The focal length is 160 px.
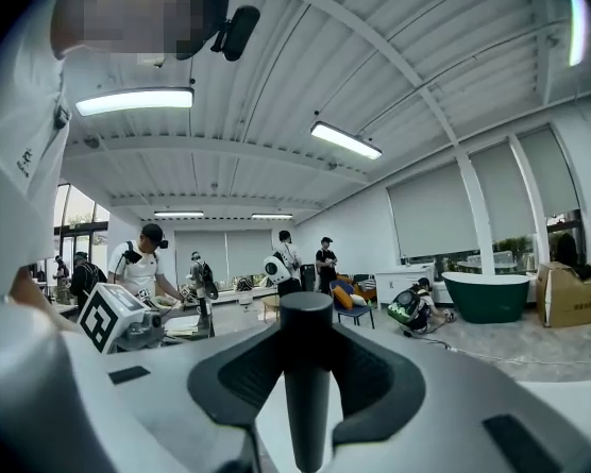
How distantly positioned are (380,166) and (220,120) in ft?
9.700

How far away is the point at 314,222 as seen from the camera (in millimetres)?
5463

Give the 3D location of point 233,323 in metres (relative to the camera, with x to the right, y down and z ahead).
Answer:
(-1.340, 1.817, 3.049)

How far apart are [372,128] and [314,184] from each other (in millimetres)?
1902

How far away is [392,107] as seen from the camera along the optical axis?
4.303 ft

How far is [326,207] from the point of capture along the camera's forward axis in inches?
181.85

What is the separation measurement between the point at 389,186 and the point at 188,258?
5.609 meters

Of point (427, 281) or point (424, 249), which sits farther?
point (424, 249)

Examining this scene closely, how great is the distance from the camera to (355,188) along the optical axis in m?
3.649

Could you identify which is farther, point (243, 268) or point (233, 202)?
point (243, 268)

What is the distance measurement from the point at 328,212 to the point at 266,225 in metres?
2.096

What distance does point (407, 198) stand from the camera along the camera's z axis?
9.110 feet

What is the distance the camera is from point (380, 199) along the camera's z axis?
129.34 inches

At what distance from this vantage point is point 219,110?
4.877 ft

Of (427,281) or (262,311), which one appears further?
(262,311)

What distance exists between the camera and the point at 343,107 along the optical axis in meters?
1.609

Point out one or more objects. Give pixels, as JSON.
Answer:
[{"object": "dark cylinder", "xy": [307, 382]}]

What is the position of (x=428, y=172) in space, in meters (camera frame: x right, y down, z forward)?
(2.480, -1.243, 2.342)
